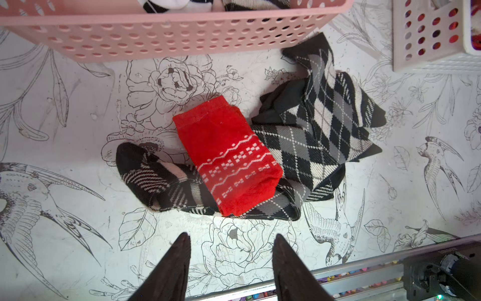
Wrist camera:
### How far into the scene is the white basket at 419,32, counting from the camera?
~9.4 in.

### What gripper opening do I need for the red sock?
~2.9 in.

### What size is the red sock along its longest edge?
~4.7 in.

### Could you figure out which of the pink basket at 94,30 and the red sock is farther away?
The red sock.

